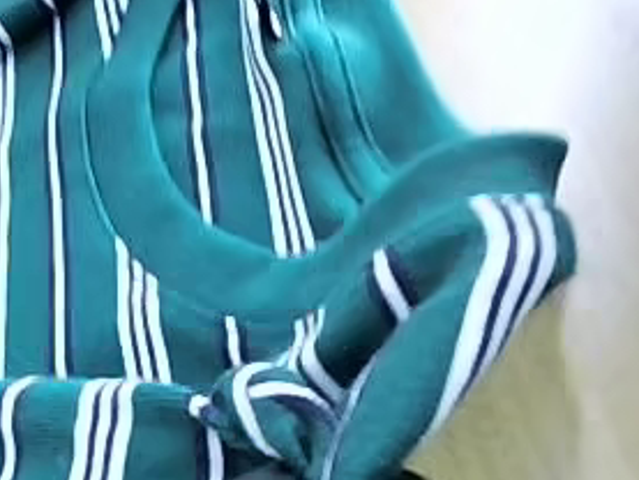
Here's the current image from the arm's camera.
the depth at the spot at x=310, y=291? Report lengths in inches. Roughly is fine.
5 inches
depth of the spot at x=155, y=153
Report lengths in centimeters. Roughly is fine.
17 centimeters
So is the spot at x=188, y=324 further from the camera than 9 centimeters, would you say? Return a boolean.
true
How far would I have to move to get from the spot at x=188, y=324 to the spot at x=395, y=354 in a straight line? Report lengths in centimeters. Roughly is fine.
6 centimeters
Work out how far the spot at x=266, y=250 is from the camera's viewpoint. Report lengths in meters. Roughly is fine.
0.14 meters
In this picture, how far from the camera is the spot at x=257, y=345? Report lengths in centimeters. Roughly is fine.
13 centimeters
